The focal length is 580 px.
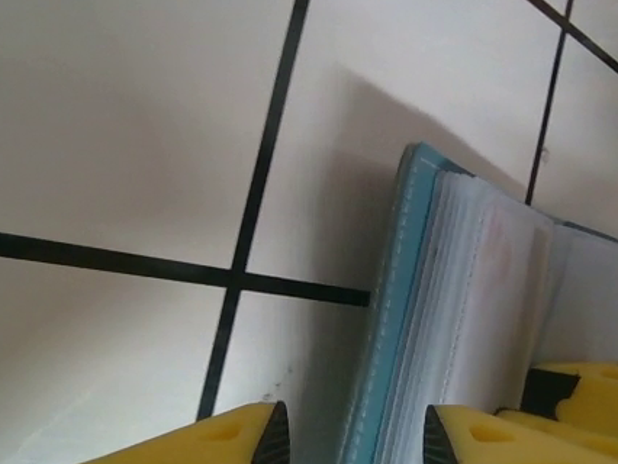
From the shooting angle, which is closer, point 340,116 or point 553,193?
point 340,116

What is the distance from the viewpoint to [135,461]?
0.072m

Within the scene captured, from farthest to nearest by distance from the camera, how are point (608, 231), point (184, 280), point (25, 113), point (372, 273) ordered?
point (608, 231)
point (372, 273)
point (184, 280)
point (25, 113)

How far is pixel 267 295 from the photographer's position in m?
0.130

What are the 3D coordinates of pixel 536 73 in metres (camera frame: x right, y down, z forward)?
(0.072, -0.051, 0.177)

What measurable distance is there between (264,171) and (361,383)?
51 millimetres

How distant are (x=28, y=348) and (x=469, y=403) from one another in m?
0.100

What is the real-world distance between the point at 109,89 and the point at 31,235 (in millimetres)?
29

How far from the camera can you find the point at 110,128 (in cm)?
10.6

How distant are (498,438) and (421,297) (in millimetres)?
53

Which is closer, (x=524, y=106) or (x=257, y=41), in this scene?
(x=257, y=41)

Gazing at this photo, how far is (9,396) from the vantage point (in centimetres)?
10.2

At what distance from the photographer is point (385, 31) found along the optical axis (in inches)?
5.48

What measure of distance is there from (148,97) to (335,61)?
0.149 ft

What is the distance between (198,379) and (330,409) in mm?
39

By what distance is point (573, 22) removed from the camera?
0.186 meters

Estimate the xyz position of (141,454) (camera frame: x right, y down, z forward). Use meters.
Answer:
(-0.021, 0.028, 0.074)

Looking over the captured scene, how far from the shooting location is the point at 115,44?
10.4cm

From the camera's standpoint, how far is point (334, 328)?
0.142 metres

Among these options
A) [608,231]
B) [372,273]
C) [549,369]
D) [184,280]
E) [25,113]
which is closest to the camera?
[25,113]

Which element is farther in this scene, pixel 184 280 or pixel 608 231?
pixel 608 231

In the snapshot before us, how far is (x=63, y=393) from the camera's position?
0.351 feet

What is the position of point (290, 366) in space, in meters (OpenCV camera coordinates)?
(-0.004, 0.031, 0.136)
